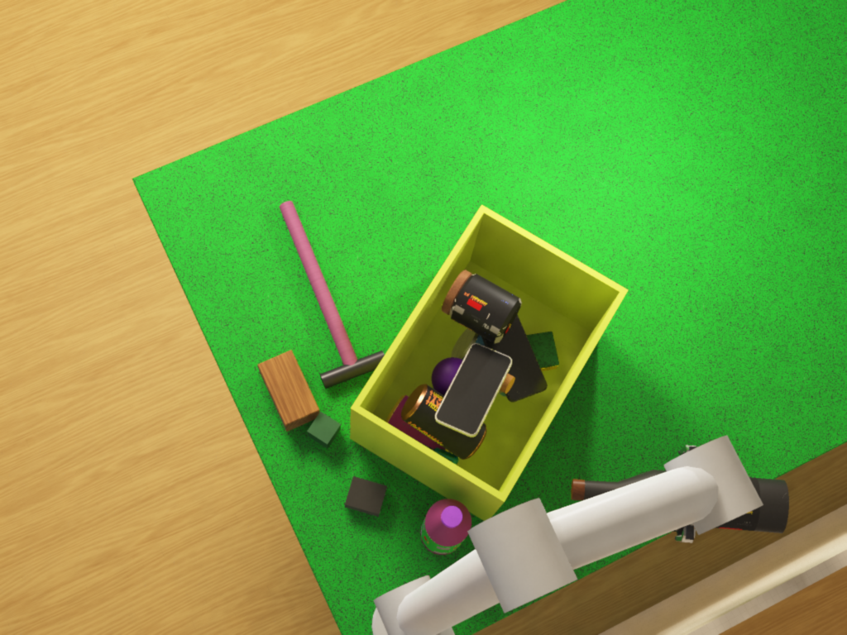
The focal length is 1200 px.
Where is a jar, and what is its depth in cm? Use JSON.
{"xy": [481, 306], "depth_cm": 181.0}
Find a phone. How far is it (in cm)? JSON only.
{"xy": [473, 389], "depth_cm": 182.0}
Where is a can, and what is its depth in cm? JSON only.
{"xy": [426, 422], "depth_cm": 181.2}
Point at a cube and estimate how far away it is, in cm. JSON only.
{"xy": [323, 430], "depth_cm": 191.8}
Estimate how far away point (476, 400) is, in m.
1.81
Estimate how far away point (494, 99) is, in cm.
215.7
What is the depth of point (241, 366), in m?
1.98
